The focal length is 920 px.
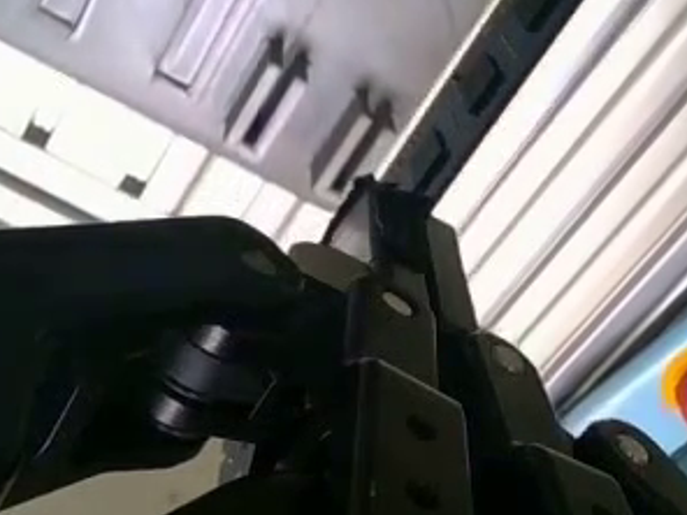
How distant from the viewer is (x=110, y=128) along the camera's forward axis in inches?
13.75

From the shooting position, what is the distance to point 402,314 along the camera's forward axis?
120mm

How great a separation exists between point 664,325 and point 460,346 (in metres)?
0.307

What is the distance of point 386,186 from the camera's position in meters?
0.161

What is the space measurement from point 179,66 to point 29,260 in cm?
24.3

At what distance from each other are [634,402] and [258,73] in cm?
20.7

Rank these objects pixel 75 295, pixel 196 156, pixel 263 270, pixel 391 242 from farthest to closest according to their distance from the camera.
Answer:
pixel 196 156 → pixel 391 242 → pixel 263 270 → pixel 75 295

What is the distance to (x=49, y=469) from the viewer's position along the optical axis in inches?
3.65

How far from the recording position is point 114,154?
0.355 meters

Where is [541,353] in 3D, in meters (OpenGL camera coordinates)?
(0.089, -0.044, -0.410)

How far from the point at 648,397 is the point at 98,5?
0.266 metres

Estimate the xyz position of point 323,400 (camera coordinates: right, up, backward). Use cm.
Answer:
(-0.2, -1.6, -10.2)

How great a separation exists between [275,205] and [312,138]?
36 millimetres

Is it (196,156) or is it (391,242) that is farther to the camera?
(196,156)

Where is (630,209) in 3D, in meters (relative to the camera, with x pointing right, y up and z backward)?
(0.118, 0.019, -0.375)

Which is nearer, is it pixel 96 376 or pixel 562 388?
pixel 96 376

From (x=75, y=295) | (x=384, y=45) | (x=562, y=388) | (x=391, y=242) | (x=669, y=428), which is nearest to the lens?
(x=75, y=295)

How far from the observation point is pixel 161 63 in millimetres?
324

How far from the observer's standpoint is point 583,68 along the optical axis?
1.129ft

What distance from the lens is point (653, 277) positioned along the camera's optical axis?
0.392 m

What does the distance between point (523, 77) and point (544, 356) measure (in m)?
0.277

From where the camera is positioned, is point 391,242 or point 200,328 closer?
point 200,328

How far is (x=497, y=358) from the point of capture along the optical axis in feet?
0.408
